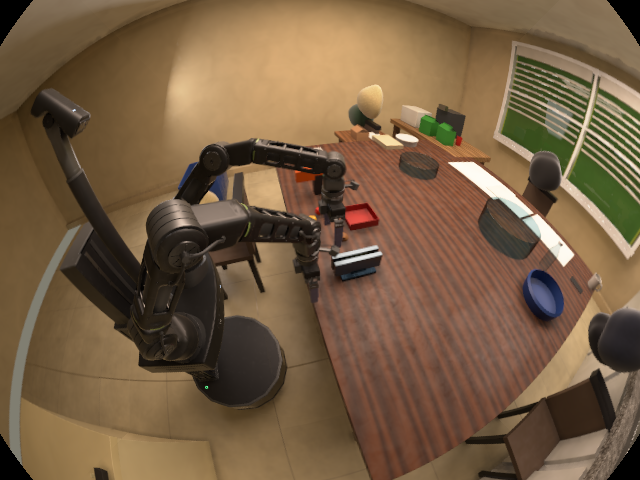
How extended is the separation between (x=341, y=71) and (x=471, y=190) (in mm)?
2434

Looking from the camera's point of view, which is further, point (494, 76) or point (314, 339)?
point (494, 76)

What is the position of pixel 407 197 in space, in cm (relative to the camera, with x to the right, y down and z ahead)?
(51.9, -25.2, 125.3)

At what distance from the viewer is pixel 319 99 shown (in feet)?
9.031

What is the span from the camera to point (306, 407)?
44.01 inches

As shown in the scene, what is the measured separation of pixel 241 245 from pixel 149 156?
2588mm

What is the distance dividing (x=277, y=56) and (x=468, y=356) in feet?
10.995

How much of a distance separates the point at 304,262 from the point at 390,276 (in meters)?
0.403

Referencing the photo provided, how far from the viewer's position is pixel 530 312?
66.3 cm

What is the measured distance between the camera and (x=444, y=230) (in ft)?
3.436

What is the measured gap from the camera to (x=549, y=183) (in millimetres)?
1174

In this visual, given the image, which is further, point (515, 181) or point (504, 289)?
point (515, 181)

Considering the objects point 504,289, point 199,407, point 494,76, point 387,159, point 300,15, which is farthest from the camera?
point 494,76

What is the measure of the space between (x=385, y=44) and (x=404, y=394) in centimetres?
378.6

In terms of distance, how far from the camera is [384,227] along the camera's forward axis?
1067mm

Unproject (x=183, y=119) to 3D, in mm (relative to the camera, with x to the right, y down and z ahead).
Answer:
(-1859, -1641, 2373)

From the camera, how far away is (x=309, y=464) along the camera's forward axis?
0.843 meters

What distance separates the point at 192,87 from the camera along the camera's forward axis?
2122 mm

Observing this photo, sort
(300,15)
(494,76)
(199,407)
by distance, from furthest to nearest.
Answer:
(494,76) > (300,15) > (199,407)

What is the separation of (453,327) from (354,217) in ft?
2.262

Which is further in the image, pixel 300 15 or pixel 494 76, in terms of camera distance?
pixel 494 76

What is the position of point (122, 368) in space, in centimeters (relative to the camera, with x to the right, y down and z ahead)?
(-162.5, 105.8, 112.5)

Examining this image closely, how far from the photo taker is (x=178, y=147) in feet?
8.569
